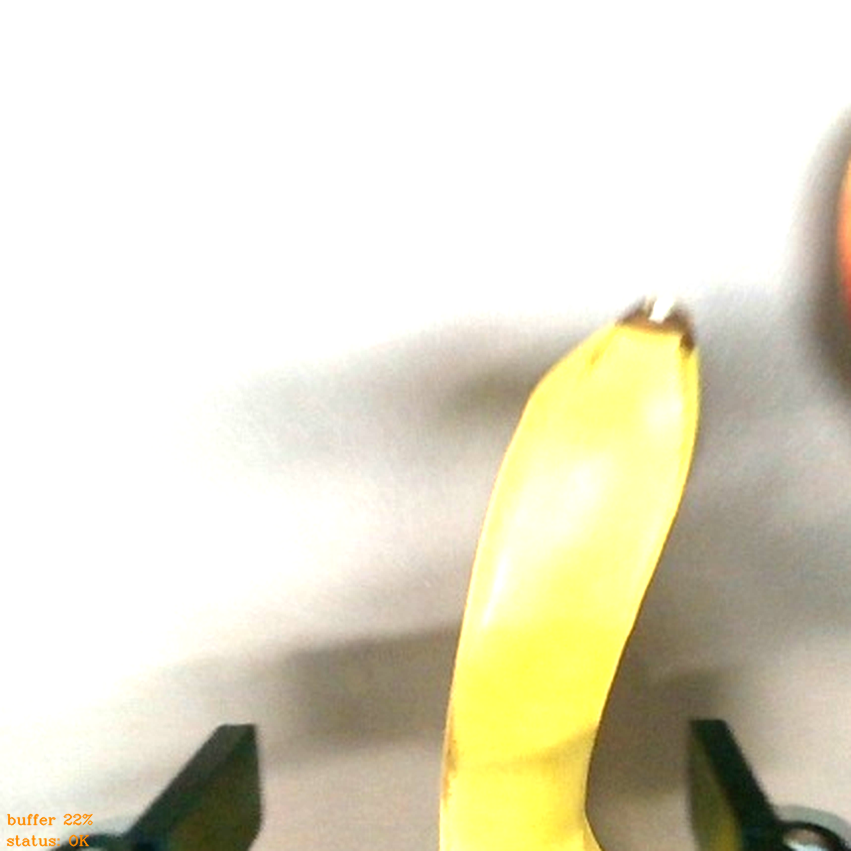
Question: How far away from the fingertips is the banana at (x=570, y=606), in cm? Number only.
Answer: 4.3

